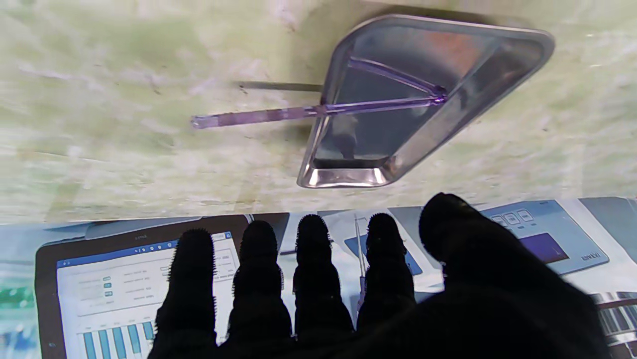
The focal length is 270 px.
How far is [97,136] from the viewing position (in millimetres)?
210

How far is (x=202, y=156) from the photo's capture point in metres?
0.256

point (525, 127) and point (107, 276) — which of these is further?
point (107, 276)

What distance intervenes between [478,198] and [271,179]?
16.05 inches

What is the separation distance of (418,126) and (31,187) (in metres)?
0.405

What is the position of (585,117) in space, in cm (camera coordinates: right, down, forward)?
(25.0, -5.9, 24.9)

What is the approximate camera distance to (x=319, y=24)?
0.442ft

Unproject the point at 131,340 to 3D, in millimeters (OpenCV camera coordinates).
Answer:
(-309, 266, 447)

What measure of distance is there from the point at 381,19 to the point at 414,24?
0.017 m

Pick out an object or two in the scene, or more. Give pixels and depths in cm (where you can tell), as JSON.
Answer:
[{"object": "metal tray", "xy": [432, 144], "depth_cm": 23.2}, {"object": "purple-tinted glass rod", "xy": [279, 114]}]

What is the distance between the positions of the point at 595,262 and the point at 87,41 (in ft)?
2.942

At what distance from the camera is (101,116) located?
0.614ft

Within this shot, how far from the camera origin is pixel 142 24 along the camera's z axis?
12.6 cm

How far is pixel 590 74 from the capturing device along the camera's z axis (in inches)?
7.49

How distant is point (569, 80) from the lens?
195 millimetres

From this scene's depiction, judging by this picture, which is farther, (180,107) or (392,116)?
(392,116)

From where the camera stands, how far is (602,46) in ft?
0.543

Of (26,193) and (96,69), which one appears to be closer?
(96,69)
